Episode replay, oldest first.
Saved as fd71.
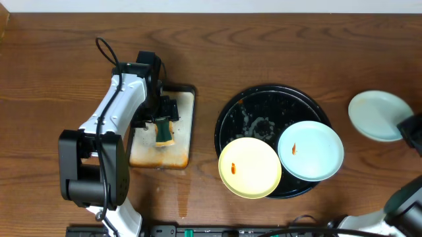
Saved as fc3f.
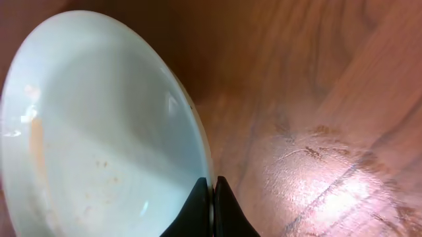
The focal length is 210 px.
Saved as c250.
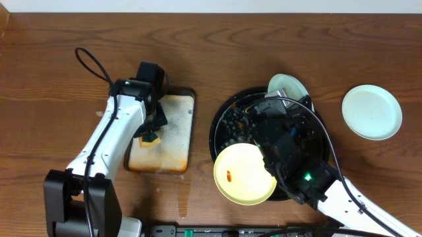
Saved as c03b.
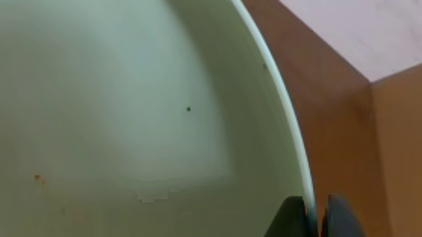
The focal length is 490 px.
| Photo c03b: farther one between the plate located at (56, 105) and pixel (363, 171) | pixel (363, 171) |
